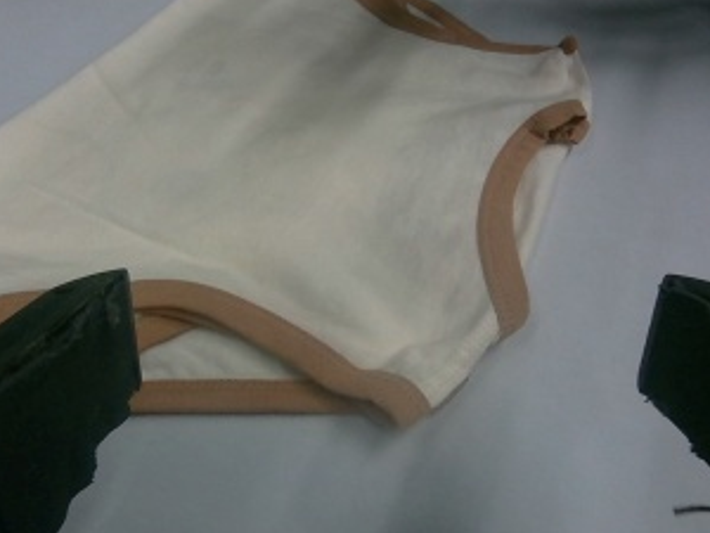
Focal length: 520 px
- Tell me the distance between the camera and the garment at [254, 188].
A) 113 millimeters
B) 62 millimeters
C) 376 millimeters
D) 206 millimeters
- D
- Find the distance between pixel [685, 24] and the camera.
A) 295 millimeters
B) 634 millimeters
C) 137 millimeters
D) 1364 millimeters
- A
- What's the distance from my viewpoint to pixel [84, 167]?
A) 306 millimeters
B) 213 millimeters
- B
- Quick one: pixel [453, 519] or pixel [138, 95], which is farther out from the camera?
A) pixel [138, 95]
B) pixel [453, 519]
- A
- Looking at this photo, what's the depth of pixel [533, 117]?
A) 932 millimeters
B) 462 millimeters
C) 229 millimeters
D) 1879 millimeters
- C
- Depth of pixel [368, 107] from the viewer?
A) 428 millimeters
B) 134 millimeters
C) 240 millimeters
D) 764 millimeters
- C
